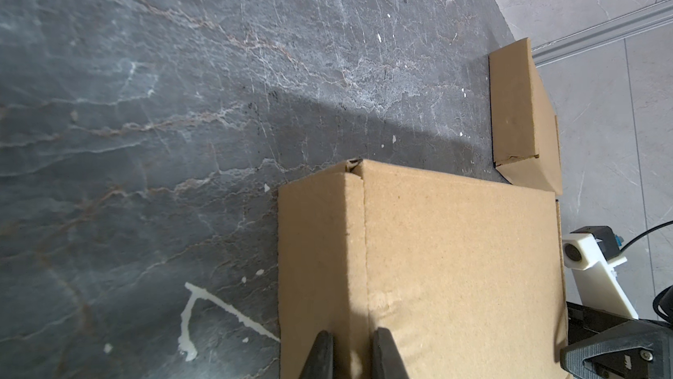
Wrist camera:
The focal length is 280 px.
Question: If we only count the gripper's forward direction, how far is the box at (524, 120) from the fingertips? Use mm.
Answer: 304 mm

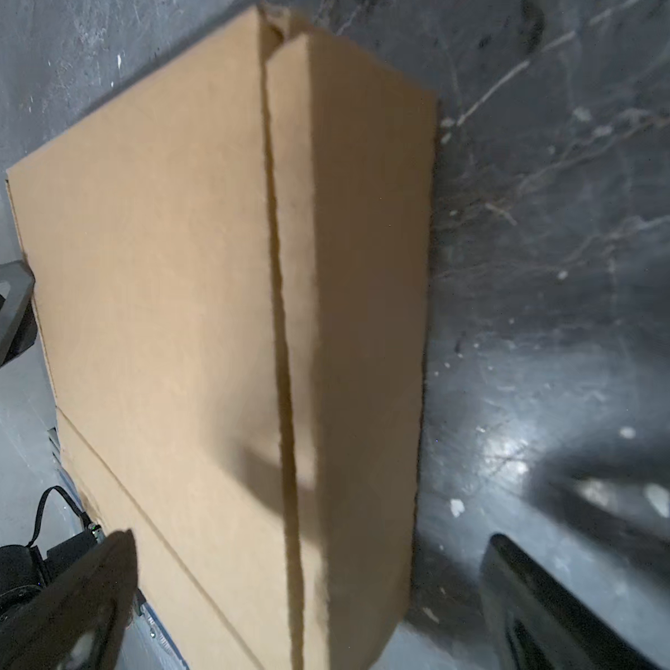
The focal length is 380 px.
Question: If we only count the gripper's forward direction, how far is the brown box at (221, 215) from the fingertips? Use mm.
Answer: 28 mm

